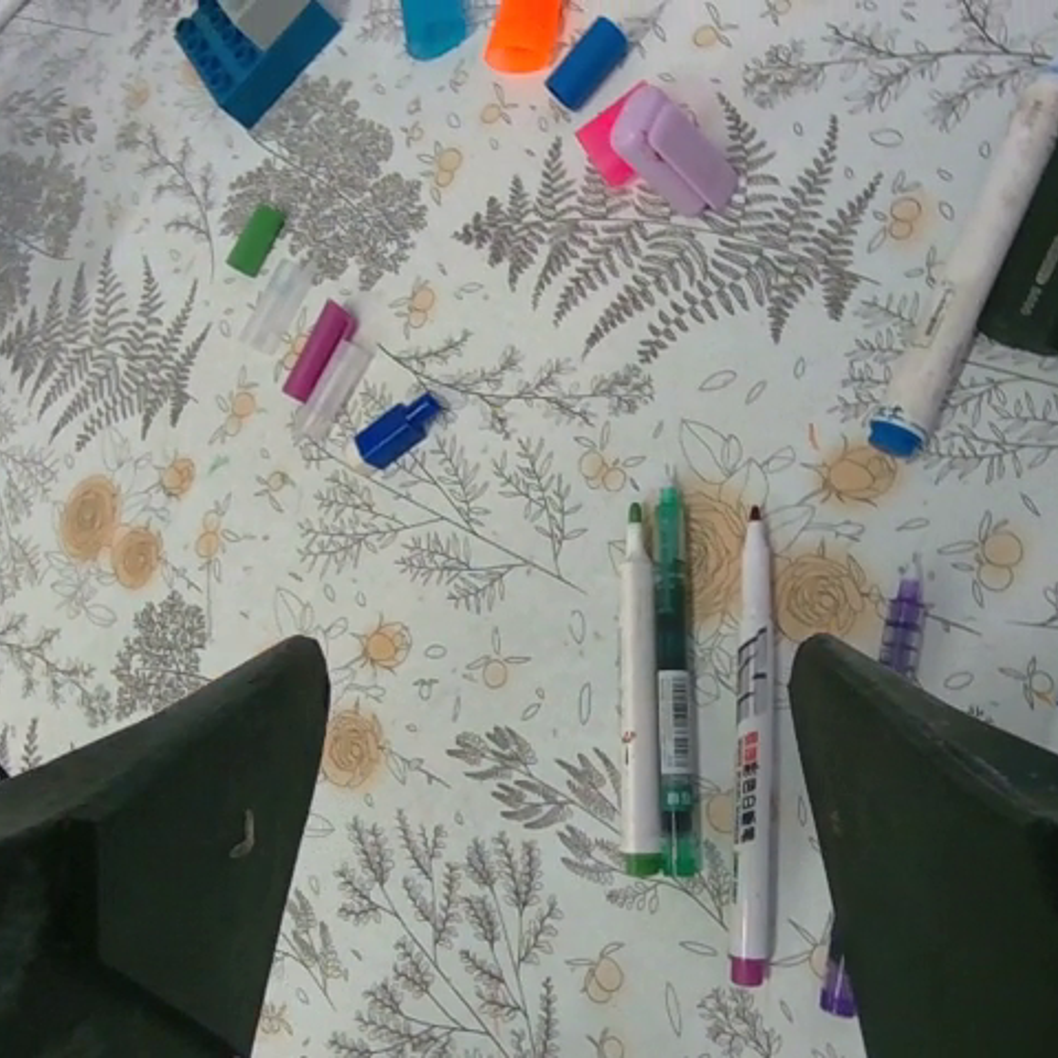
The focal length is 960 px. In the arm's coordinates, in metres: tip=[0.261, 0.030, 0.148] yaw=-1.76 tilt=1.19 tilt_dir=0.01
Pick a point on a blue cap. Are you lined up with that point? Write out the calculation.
Blue cap: at (596, 56)
Where the gripper would land if lowered straight down: (786, 720)
Gap right in the picture ≈ -0.049 m
Gap up in the picture ≈ 0.239 m
Picture right, in the arm's axes = (cos(yaw), sin(yaw)) = (cos(-1.76), sin(-1.76)) = (-0.188, -0.982)
Picture up, in the arm's axes = (-sin(yaw), cos(yaw)) = (0.982, -0.188)
Move = gap right · picture right + gap up · picture up = -0.049 · (-0.188, -0.982) + 0.239 · (0.982, -0.188) = (0.244, 0.003) m
Target = tip + move = (0.261, 0.030) + (0.244, 0.003) = (0.505, 0.033) m
Distance to move = √(0.244² + 0.003²) = 0.244 m
Lined up (within 0.02 m)? 0.244 ≥ 0.02, so no
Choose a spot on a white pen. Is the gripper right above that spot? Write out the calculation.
White pen: at (750, 931)
Where the gripper would land if lowered straight down: (786, 720)
Gap right in the picture ≈ -0.012 m
Gap up in the picture ≈ -0.056 m
Picture right, in the arm's axes = (cos(yaw), sin(yaw)) = (cos(-1.76), sin(-1.76)) = (-0.188, -0.982)
Picture up, in the arm's axes = (-sin(yaw), cos(yaw)) = (0.982, -0.188)
Move = gap right · picture right + gap up · picture up = -0.012 · (-0.188, -0.982) + (-0.056) · (0.982, -0.188) = (-0.053, 0.022) m
Target = tip + move = (0.261, 0.030) + (-0.053, 0.022) = (0.208, 0.052) m
Distance to move = √((-0.053)² + 0.022²) = 0.057 m
Lined up (within 0.02 m)? 0.057 ≥ 0.02, so no
